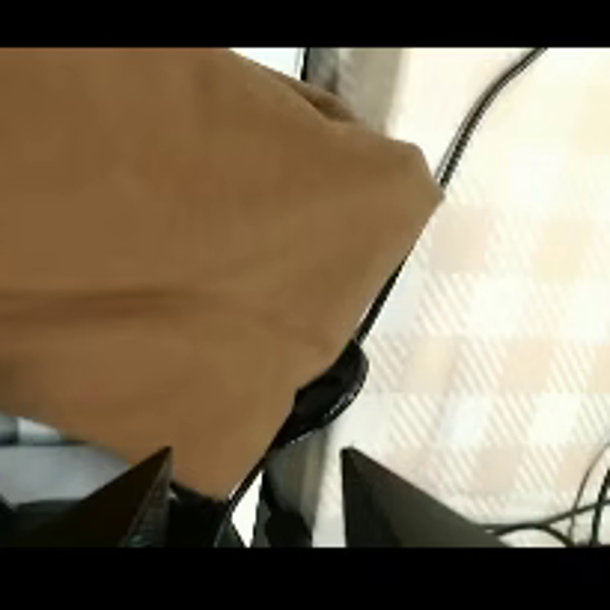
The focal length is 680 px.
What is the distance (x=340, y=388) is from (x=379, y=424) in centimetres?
5.7

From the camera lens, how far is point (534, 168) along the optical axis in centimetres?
41.7

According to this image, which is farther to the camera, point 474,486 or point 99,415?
point 474,486

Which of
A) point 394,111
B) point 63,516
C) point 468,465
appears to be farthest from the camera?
point 468,465

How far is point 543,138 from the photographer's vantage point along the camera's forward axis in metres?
0.415

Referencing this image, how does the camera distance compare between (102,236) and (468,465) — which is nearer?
(102,236)

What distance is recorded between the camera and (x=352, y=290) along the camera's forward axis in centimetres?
35.8

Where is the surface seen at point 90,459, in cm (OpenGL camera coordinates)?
(-10.5, -7.6, -32.6)

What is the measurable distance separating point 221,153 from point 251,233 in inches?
1.54

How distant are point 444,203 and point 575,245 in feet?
0.341

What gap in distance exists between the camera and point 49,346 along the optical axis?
29.9 centimetres

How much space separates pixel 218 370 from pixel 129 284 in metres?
0.061

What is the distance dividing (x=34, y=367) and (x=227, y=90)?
0.152 meters

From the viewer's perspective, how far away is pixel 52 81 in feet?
0.915

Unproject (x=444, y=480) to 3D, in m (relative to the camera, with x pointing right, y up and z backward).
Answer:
(0.091, -0.114, -0.447)

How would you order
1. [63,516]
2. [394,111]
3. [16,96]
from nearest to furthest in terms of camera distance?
[63,516] < [16,96] < [394,111]

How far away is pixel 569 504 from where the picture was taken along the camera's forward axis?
0.503 meters

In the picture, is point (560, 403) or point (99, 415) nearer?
point (99, 415)

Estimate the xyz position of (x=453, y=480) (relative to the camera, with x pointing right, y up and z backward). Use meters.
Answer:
(0.097, -0.115, -0.451)

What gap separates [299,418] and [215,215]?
0.118 meters

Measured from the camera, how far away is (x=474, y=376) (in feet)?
1.433

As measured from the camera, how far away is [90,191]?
11.60 inches

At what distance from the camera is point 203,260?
0.317 m
